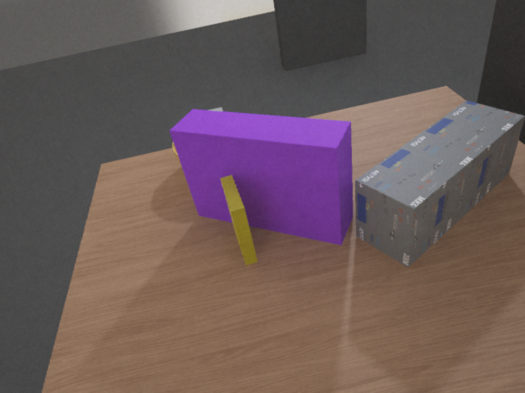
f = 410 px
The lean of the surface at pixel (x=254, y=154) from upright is 0 deg.
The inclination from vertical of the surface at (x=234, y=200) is 90 deg.
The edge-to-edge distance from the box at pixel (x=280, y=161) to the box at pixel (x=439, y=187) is 1.4 cm.
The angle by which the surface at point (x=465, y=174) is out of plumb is 0 deg.
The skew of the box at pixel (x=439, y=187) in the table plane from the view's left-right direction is 40 deg.
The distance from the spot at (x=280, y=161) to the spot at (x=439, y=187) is 18.7 cm.
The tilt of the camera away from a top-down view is 51 deg.
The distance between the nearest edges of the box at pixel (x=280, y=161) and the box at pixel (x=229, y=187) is 0.4 cm.
